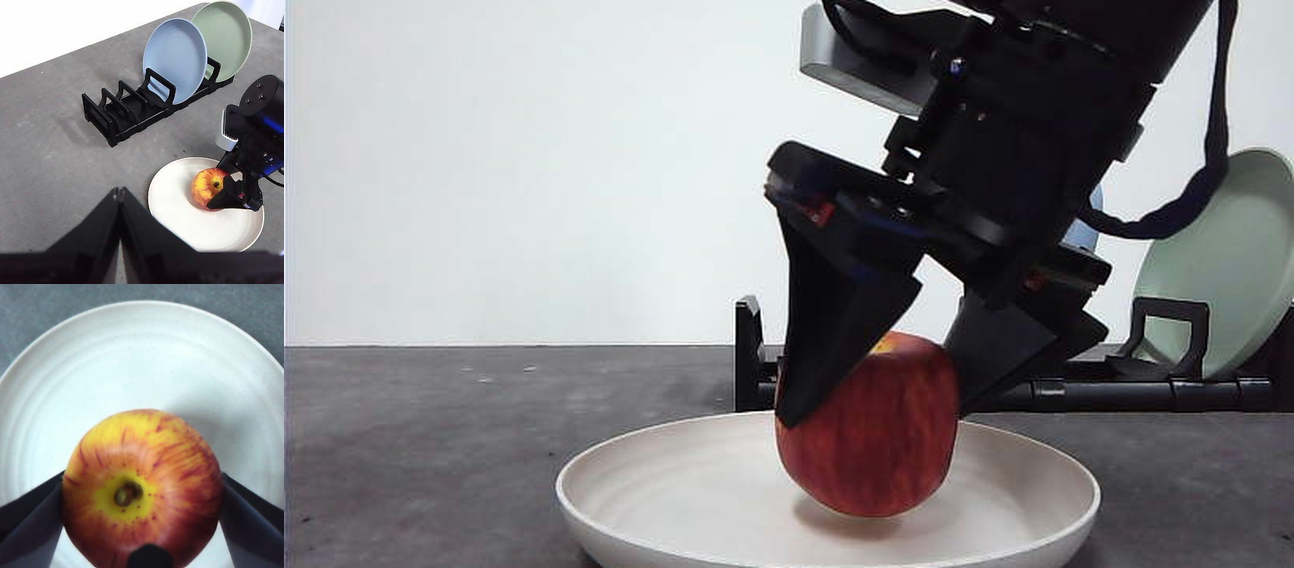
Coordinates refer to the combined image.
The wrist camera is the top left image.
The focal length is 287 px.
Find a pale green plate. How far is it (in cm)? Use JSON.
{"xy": [225, 30], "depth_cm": 72.6}
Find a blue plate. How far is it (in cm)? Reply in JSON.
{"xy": [175, 53], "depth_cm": 69.1}
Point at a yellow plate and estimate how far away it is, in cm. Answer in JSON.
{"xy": [184, 217], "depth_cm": 51.4}
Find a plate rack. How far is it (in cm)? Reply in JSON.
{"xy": [130, 109], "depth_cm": 65.2}
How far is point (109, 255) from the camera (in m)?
0.10
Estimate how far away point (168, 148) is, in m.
0.64
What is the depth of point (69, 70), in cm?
85.0
